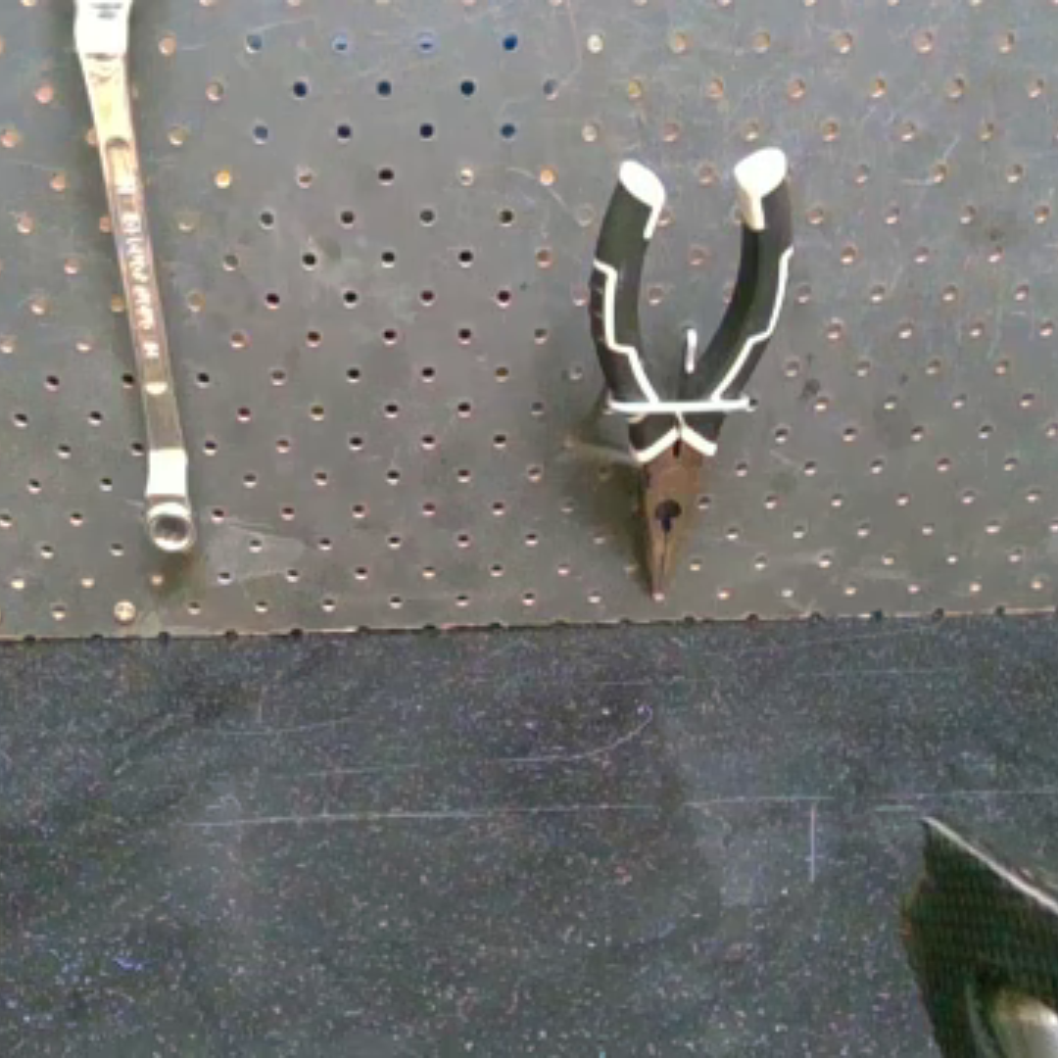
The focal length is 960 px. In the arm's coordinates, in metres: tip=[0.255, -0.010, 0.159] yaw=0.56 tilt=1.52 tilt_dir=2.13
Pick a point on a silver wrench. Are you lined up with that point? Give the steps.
Silver wrench: at (136, 265)
Where the gripper would land if lowered straight down: below the picture
Offset right in the picture ~ -0.103 m
Offset up in the picture ~ 0.226 m
Picture right, in the arm's axes = (cos(yaw), sin(yaw)) = (cos(0.56), sin(0.56)) = (0.847, 0.531)
Picture up, in the arm's axes = (-sin(yaw), cos(yaw)) = (-0.531, 0.847)
Move = offset right * picture right + offset up * picture up = -0.103 * (0.847, 0.531) + 0.226 * (-0.531, 0.847) = (-0.207, 0.137) m
Goal = tip + move = (0.255, -0.010) + (-0.207, 0.137) = (0.048, 0.127) m
Length of the move = sqrt((-0.207)**2 + 0.137**2) = 0.248 m
Lined up (within 0.02 m)? 0.248 >= 0.02, so no
